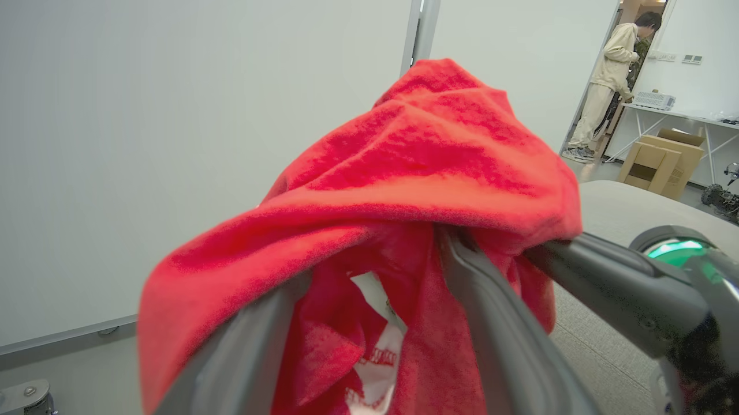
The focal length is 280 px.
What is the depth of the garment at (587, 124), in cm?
296.1
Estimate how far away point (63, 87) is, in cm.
36.9
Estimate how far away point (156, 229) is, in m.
0.519
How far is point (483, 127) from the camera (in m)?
0.109
